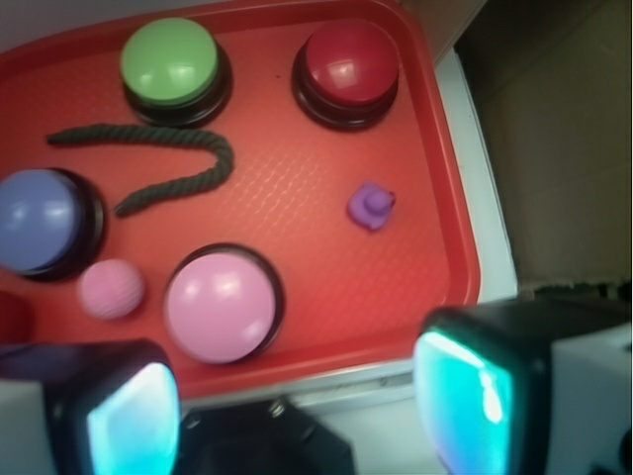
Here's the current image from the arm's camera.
Which sits further from the lens, the purple button at (x=38, y=220) or the orange tray at (x=435, y=149)? the orange tray
Is distance camera to the surface at (x=620, y=251) smaller than 15 cm? (yes/no) no
please estimate depth for the surface at (x=253, y=218)
No need to be exact. 25 cm
In this image, is the surface at (x=177, y=75) over 40 cm away from the camera? (yes/no) no
How far does the surface at (x=117, y=70) lie from the point of view of this shot? No need to be exact. 26 cm
Let me know the depth of the surface at (x=259, y=304). No need to be exact. 22 cm
How far from the camera would you say the surface at (x=442, y=126) is? No need to be exact. 26 cm
